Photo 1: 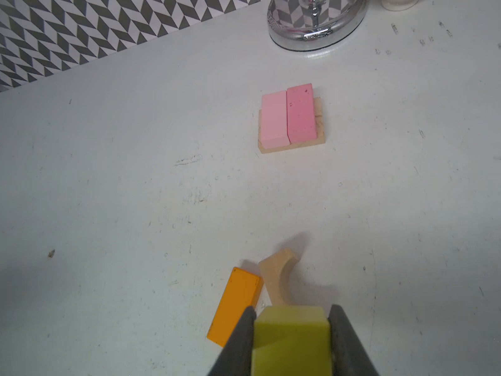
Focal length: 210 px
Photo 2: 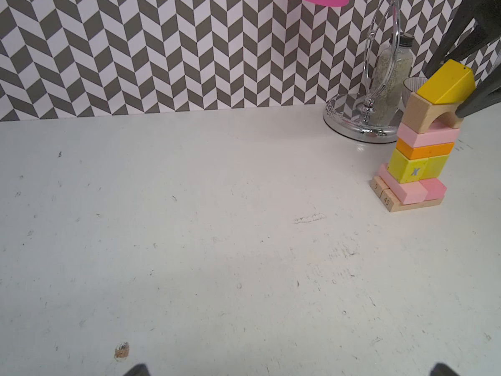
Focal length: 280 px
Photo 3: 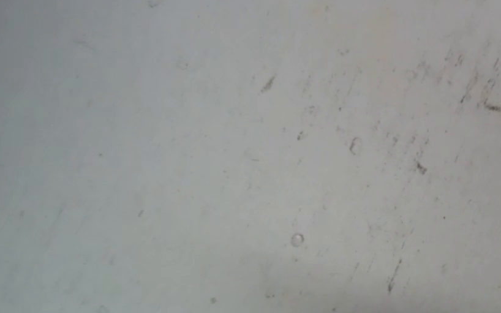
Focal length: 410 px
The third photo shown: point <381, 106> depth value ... 4.6 inches
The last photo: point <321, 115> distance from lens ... 4.9 inches
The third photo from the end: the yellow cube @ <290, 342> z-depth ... 2.9 inches
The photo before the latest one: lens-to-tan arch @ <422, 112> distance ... 11.0 inches
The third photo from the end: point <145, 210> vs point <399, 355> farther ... point <145, 210>
